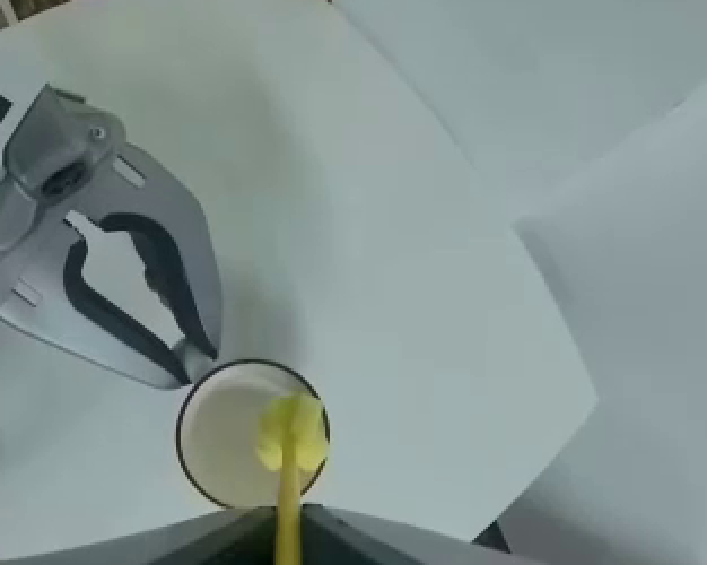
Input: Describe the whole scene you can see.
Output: I'm looking at a pale surface with a round, dark-rimmed white container near the bottom of the view. A yellow stick-like item with a wider end is over the container, and a grey gripper-like device with black-lined jaws reaches in from the left. The right side shows more plain, pale surfaces.
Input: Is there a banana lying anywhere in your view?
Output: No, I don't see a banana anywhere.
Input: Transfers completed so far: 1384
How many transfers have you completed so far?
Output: I have completed 1384 transfers so far.
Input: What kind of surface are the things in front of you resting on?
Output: They are resting on a plain, pale white surface.
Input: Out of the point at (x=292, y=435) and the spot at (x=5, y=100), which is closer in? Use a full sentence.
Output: When the point at (x=292, y=435) and the spot at (x=5, y=100) are compared by distance to the camera, the closer is the spot at (x=5, y=100).
